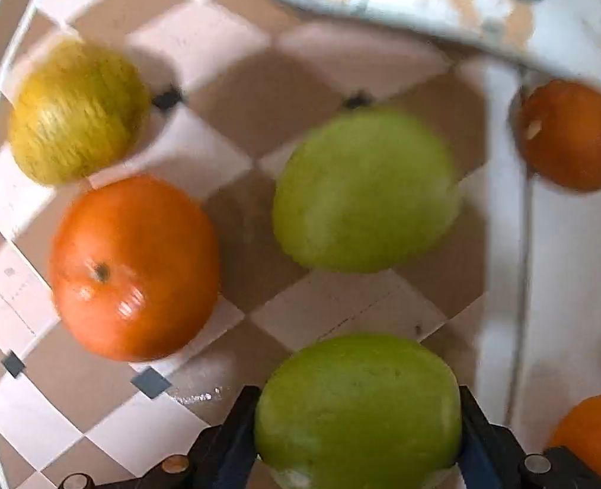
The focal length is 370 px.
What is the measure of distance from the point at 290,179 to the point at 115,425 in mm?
134

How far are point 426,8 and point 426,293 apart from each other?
0.453ft

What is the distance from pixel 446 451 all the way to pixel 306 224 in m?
0.074

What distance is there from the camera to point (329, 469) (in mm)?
79

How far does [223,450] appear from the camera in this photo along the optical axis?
3.15 inches

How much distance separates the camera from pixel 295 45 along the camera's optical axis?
0.148 m

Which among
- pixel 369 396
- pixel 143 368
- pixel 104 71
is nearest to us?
pixel 369 396

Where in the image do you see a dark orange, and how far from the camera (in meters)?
[573,132], 0.101 meters

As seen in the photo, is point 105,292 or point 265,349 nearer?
point 105,292

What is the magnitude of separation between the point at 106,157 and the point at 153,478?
10.4 centimetres

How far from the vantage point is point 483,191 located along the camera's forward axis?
14.7 cm

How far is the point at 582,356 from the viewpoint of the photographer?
0.146 m

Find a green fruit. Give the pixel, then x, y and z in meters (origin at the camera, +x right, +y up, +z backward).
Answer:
(358, 420), at (0.013, -0.042, -0.080)

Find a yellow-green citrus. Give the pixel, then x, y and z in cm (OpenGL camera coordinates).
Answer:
(77, 108), at (-7.6, 4.7, -10.0)

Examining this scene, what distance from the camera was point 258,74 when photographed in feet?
0.481

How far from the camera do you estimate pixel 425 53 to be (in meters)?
0.149

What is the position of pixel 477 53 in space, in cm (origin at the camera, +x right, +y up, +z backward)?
(8.3, 9.9, -14.9)

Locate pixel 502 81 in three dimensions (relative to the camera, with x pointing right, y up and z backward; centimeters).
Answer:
(9.7, 8.7, -15.0)

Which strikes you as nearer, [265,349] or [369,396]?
[369,396]

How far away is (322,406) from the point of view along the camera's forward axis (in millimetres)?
84
